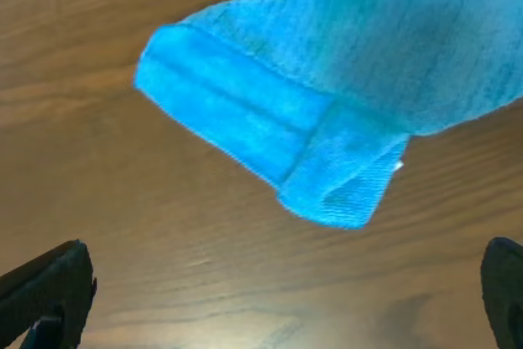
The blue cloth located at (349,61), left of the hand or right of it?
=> Right.
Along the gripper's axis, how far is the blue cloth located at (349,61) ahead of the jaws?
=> 0.178 m more.
